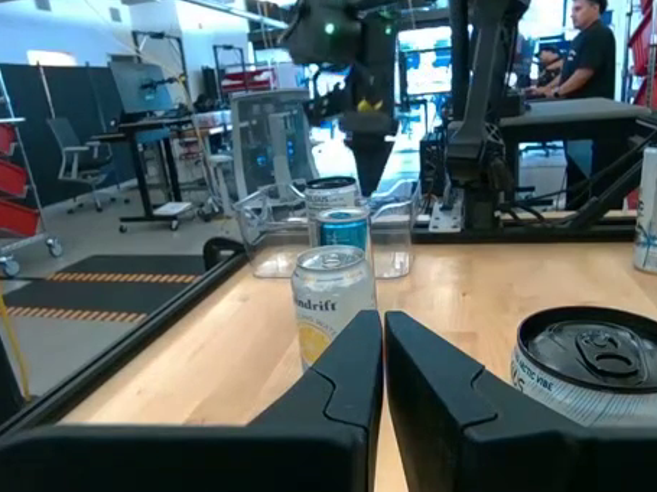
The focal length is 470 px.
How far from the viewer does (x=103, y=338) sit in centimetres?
200.2

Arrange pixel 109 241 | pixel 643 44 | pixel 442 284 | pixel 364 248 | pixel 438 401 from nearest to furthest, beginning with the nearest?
pixel 438 401 < pixel 364 248 < pixel 442 284 < pixel 643 44 < pixel 109 241

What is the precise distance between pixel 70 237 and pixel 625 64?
155.34 inches

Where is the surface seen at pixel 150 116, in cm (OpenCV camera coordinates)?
(-131.1, -96.0, 350.5)

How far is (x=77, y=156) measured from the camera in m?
3.691

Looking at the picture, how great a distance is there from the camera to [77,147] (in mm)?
3606

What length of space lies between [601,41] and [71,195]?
3.898 m

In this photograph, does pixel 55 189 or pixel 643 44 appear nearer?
pixel 643 44

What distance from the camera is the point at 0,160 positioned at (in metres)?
2.575

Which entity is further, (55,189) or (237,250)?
(55,189)

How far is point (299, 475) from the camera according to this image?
0.035m

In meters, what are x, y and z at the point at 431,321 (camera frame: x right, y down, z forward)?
(0.111, 0.081, 0.502)

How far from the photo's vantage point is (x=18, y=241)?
2.880 metres

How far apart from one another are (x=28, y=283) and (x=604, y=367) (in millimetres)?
3199

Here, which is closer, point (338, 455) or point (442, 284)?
point (338, 455)

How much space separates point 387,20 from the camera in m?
0.532

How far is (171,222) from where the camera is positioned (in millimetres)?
3635

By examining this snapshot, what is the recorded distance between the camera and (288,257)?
750 millimetres

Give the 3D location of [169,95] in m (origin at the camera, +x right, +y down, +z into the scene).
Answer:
(-1.211, -1.147, 3.619)

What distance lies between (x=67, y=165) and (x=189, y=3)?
78.56 inches

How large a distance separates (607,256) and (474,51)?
1.143 feet

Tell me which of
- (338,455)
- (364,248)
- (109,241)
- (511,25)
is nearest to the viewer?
(338,455)

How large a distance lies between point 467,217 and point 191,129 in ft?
10.685
